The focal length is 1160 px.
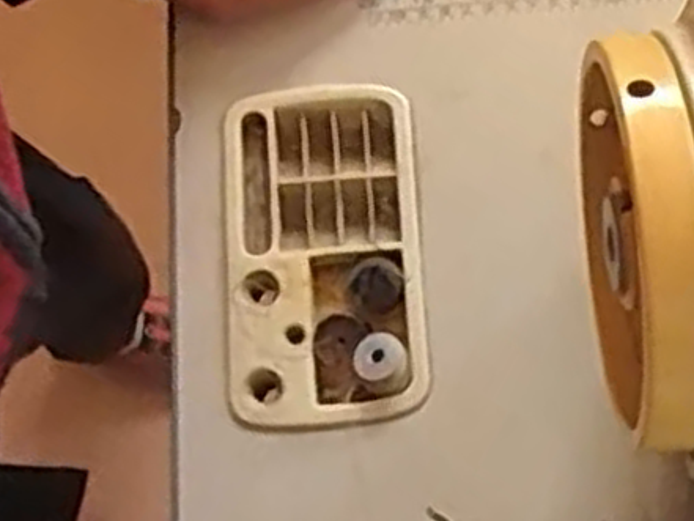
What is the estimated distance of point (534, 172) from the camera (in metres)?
0.516

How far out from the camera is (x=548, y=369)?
0.489 meters

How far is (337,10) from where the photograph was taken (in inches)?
20.66

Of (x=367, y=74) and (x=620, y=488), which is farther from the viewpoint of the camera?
(x=367, y=74)

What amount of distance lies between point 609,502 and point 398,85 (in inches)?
8.05

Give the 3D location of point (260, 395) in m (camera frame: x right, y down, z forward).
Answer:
(-0.036, 0.056, 0.490)

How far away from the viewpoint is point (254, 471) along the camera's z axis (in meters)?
0.482

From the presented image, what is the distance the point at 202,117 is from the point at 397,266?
11.2 cm

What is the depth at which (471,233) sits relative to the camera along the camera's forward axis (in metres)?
0.510

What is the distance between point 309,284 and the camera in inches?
19.66

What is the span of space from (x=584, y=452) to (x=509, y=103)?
160 millimetres

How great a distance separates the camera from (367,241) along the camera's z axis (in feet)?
1.658

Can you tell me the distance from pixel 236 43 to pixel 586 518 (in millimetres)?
256

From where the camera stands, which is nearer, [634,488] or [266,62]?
[634,488]

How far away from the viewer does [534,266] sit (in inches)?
19.81

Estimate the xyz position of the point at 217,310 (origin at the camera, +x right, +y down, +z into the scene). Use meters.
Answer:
(-0.055, 0.021, 0.503)

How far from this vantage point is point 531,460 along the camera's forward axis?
47.5 centimetres

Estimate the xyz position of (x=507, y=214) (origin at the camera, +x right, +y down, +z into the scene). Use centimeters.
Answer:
(7.1, -2.0, 51.1)

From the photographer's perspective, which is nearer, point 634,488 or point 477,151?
point 634,488

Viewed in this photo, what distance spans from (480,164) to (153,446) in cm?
82.2

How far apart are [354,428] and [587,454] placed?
0.096 meters
